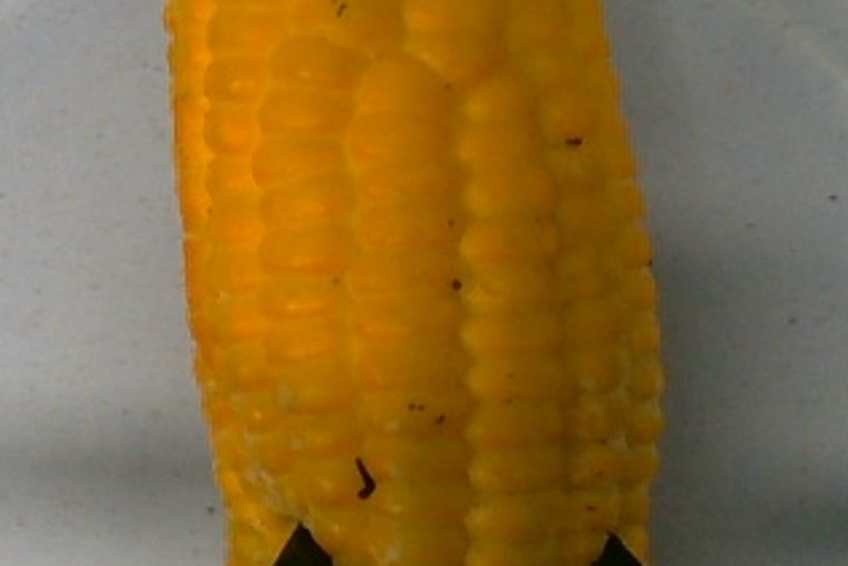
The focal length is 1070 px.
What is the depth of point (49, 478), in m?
0.14
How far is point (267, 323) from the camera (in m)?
0.09
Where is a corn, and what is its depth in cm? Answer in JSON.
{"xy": [422, 320], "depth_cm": 8.4}
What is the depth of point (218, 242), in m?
0.09
